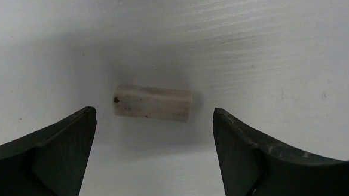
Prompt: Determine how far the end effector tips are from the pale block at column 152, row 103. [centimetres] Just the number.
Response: 1.2

